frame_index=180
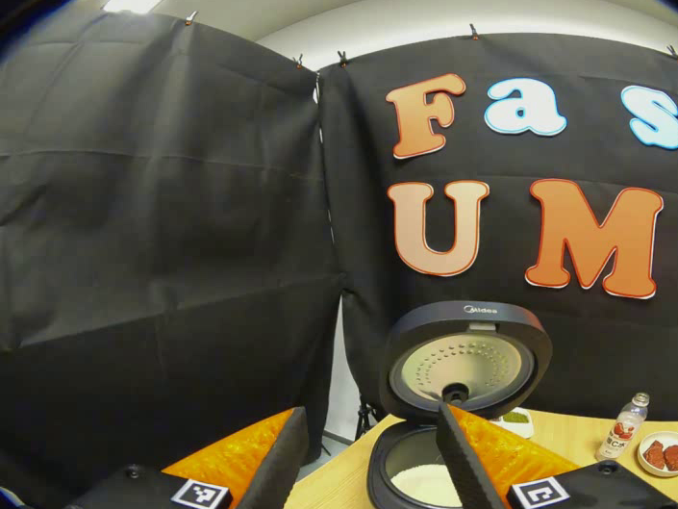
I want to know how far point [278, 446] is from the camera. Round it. around 4 inches
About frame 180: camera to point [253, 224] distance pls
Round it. around 34 inches
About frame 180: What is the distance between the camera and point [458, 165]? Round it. around 33 inches
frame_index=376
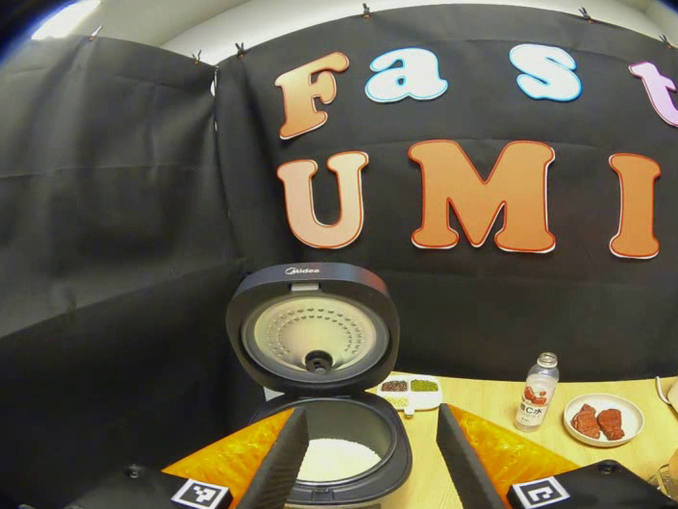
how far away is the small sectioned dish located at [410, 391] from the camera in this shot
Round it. around 27 inches
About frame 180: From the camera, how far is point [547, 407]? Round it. around 24 inches
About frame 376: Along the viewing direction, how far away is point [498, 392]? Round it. around 25 inches
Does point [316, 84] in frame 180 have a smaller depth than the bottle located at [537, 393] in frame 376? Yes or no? no
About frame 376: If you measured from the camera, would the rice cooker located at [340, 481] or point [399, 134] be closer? the rice cooker located at [340, 481]
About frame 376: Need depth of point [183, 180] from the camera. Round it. around 37 inches
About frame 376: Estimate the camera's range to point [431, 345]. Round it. around 32 inches
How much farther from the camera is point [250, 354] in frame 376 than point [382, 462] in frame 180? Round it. 4 inches
